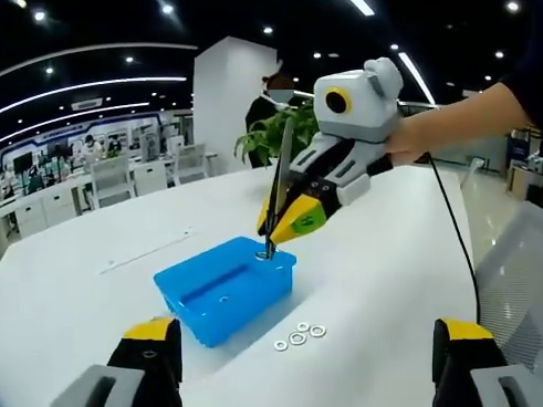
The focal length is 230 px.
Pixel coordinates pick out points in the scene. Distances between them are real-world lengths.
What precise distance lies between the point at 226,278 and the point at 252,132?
63.9 centimetres

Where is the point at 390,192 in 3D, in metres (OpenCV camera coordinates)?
(0.454, -0.045, 0.811)

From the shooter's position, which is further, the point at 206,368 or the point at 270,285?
the point at 270,285

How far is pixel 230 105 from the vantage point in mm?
3140

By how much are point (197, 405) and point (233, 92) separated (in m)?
3.529

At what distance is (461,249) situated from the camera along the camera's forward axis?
361mm

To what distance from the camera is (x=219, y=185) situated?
1.042 m

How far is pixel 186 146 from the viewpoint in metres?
2.771

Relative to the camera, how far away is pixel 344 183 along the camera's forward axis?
0.183m

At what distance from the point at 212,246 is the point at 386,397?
15.99 inches

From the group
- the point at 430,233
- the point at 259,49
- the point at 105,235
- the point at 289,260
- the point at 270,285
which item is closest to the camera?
the point at 270,285

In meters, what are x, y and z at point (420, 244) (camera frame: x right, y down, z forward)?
(0.307, 0.084, 0.407)

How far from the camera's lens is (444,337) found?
0.068 metres

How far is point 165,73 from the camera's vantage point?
4012mm

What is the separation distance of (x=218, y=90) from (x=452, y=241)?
3508 millimetres

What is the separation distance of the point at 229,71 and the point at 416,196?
3.188 metres

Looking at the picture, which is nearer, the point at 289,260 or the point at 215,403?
the point at 215,403

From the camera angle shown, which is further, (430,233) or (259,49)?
(259,49)

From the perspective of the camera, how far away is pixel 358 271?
1.143ft

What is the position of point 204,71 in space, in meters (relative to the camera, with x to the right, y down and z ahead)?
(-1.187, -2.182, 3.331)

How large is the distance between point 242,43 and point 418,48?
2.951 meters

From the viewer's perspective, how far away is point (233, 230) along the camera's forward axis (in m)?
0.539

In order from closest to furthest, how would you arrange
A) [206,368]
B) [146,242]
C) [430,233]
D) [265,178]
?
[206,368], [430,233], [146,242], [265,178]
